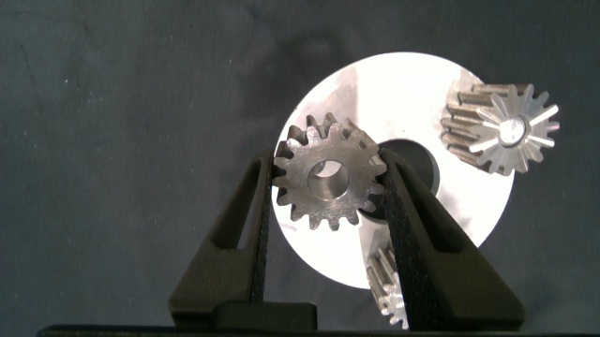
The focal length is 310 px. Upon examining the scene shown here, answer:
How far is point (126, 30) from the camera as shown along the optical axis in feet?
0.48

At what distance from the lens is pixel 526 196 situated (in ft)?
0.60

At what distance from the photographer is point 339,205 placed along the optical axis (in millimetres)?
115

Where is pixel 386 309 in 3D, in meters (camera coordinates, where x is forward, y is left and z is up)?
(0.155, -0.045, -0.072)

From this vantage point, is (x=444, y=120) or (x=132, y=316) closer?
(x=444, y=120)

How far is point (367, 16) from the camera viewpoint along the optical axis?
0.498 feet

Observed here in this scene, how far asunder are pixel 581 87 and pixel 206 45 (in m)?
0.20

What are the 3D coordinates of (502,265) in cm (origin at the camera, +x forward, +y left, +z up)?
(19.6, -13.2, -6.3)

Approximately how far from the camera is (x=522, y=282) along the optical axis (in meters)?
0.20

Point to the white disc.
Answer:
(469, 233)

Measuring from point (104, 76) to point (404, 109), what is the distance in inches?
6.04

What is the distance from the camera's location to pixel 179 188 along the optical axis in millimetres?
169

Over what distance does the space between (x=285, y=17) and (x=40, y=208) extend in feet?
0.56

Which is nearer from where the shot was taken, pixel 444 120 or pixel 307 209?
pixel 307 209

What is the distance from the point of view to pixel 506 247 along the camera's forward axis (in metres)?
0.19

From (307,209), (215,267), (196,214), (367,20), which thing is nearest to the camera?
(215,267)

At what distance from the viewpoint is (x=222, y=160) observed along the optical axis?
0.17 m

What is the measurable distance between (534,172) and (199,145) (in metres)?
0.20
